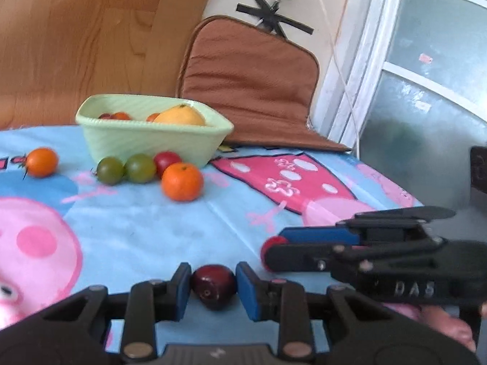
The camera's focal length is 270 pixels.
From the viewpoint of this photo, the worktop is 0.21 m away.
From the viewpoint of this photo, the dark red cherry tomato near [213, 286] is 0.15 m away.
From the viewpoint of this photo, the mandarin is 0.23 m away.
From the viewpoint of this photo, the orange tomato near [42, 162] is 0.22 m away.
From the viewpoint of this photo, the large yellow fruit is 0.29 m away.
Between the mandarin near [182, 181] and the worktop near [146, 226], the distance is 0.05 m.
